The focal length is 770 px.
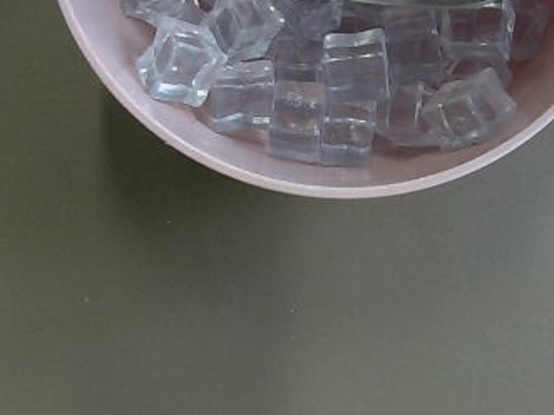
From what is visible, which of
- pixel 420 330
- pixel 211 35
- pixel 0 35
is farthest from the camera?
pixel 0 35

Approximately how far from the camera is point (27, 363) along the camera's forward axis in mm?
348

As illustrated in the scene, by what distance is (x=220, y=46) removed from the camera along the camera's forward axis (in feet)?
0.939

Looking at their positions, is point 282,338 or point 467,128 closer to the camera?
point 467,128

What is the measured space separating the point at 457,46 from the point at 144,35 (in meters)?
0.117

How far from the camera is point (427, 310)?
33.5cm

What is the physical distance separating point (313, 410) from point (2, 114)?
190mm

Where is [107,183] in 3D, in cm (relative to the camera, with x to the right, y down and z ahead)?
(-7.5, -1.1, 34.9)

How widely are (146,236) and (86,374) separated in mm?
65

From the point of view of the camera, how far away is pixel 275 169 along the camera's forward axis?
275 mm

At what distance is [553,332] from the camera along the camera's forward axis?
13.00 inches

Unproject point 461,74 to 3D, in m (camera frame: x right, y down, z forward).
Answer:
(0.068, -0.049, 0.282)

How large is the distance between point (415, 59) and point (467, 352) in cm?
13.2

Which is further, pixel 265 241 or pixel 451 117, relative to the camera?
pixel 265 241

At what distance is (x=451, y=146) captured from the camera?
282 mm

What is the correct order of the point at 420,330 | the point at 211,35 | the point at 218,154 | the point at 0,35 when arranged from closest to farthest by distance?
the point at 218,154 → the point at 211,35 → the point at 420,330 → the point at 0,35

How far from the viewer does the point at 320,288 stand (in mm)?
339

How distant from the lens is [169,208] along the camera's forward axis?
34.6 cm

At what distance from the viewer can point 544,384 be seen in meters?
0.329

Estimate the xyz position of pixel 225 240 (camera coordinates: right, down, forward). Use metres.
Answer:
(-0.023, 0.014, 0.344)

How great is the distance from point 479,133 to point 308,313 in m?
0.114
